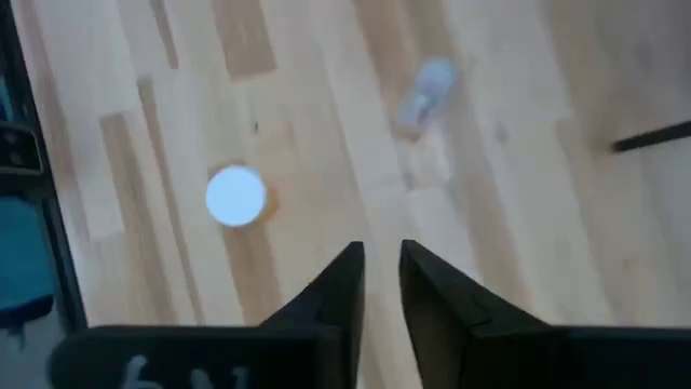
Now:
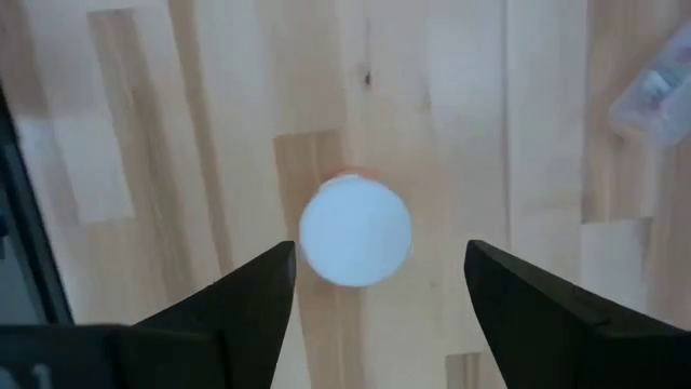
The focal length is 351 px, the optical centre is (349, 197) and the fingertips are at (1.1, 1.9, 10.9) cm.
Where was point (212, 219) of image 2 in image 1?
[173, 230]
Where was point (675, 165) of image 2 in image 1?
[453, 147]
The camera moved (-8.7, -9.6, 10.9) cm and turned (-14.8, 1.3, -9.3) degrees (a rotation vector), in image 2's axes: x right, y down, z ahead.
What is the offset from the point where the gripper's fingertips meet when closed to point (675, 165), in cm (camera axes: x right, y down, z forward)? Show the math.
Match in image 1: (453, 147)
Lens distortion: small
Corrected for the turn = (453, 147) rotated by (14.8, -1.3, 9.3) degrees = (466, 68)
Disparity in x = 466 - 675 = -209 px
Pixels from centre = 466 - 349 = 117 px
Depth = (focal length * move right - pixels from centre * move ahead) / disparity = (351 * (-8.7) - 117 * 10.9) / (-209) = (-3053.7 - 1275.3) / (-209) = -4329 / (-209) = 20.7 cm
Right of the camera ≈ 19.5 cm
Down from the camera ≈ -1.9 cm
From the fingertips = (right, down, depth) - fingertips = (19.5, -1.9, 20.7) - (1.1, 1.9, 10.9) = (18.4, -3.8, 9.8) cm
If I closed now, would that point be between the fingertips? no
